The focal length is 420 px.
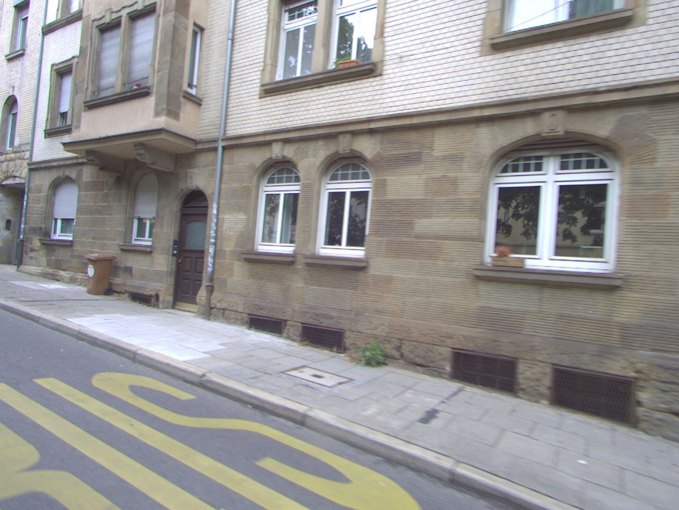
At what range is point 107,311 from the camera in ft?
27.1

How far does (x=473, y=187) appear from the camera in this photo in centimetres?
592

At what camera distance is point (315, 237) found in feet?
24.5

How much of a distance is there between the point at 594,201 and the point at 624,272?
4839mm

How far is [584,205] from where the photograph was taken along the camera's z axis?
902 cm

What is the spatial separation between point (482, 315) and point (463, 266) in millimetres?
714

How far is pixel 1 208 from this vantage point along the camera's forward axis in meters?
15.0

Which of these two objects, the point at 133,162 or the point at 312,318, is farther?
the point at 133,162

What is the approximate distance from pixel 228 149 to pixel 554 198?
20.2 feet

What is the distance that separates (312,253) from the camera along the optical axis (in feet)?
24.5

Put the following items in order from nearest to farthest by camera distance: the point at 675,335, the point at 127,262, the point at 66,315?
the point at 675,335 → the point at 66,315 → the point at 127,262

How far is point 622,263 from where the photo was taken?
4856 mm

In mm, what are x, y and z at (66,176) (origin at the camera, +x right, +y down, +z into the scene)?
(-7627, -2117, 12132)

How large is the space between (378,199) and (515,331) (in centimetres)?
280

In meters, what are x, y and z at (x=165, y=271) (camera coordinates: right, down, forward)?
(-3.88, 0.36, 9.50)

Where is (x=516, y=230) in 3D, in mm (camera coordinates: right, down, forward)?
(5883, -778, 13676)

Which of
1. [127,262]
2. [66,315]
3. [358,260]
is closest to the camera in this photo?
[358,260]

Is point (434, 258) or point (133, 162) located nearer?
point (434, 258)

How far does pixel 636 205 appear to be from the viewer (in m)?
4.85

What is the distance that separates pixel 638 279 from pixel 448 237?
2.36 m

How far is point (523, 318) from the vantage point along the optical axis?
5.40m

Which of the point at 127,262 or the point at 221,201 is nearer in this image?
the point at 221,201

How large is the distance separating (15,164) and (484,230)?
15.4 metres
